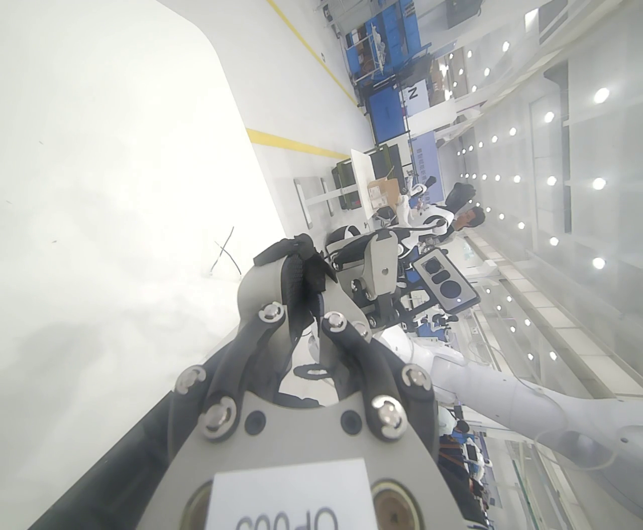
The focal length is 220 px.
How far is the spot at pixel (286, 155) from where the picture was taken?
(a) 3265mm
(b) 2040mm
b
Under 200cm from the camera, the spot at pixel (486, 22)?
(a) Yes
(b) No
b
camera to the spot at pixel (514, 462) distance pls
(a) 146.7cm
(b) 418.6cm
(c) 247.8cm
b
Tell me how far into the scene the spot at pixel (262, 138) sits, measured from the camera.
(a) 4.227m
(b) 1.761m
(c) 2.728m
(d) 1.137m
b
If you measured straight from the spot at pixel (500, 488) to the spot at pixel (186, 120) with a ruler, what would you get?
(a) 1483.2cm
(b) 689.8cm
b
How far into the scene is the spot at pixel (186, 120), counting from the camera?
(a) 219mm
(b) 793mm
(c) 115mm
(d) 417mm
d
